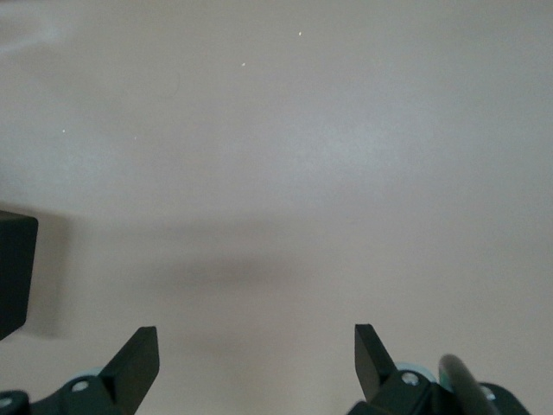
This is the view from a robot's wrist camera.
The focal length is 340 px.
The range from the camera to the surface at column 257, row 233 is 629 millimeters.
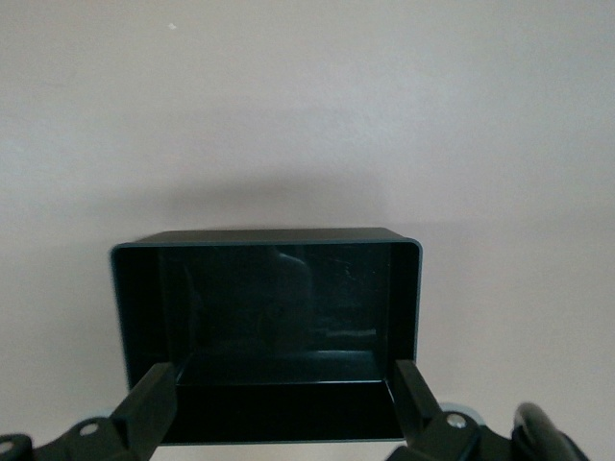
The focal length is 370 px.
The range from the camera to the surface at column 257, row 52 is 432 millimeters.
